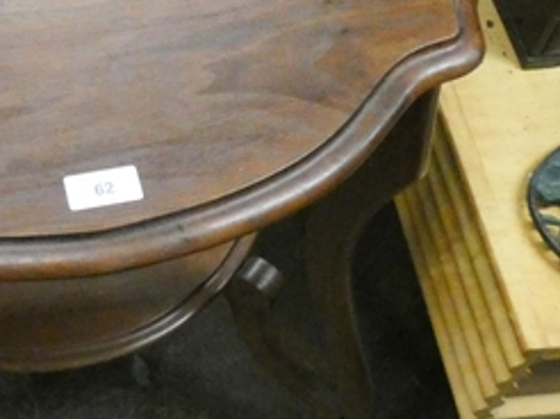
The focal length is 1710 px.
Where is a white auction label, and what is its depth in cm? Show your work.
Position in the image: (103, 187)
Edges: (67, 192), (140, 183)
Apparent span = √((140 - 67)² + (192 - 183)²) = 74 px
Real span ≈ 5.0 cm
Distance = focal length · real span / apparent span = 1710 · 5.0 / 74 = 115.5 cm
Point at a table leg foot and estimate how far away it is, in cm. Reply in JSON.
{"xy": [333, 294], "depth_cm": 148.6}
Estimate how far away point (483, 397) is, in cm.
157.4
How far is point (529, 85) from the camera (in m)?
1.60
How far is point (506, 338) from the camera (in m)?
1.52
